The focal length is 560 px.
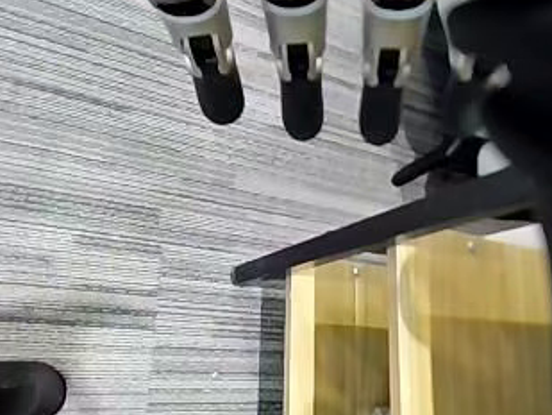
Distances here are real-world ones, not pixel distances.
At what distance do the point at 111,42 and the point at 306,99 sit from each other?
0.594m

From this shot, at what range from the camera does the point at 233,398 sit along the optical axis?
0.688 m

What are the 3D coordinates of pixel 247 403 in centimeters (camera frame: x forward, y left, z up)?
(69.3, 3.3, -23.8)

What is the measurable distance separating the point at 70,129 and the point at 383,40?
59.1 cm

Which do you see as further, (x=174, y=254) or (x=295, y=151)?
(x=295, y=151)

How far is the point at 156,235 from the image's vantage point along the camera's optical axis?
2.272 ft

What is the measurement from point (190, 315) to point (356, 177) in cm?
31.8

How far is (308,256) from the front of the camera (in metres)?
0.565

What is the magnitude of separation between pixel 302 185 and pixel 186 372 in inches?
11.42

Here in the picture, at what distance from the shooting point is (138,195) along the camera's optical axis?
69.4 cm

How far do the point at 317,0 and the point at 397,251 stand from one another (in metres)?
0.347

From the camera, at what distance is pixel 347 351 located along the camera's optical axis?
0.635 m

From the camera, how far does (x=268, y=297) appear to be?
2.411 ft

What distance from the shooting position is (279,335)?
731mm

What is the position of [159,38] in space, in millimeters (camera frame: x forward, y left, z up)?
(752, 141, 212)

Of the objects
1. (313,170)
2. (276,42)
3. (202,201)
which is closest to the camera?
(276,42)

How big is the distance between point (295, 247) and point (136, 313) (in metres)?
0.204

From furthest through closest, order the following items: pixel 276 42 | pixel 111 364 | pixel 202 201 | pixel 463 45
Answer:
pixel 202 201 > pixel 111 364 > pixel 276 42 > pixel 463 45

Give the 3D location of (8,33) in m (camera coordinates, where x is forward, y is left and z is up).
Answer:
(0.676, 0.282, 0.187)

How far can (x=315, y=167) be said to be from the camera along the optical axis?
0.811 metres

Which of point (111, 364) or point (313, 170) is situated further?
point (313, 170)

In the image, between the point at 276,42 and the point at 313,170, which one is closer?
the point at 276,42

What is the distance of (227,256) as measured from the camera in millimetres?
725
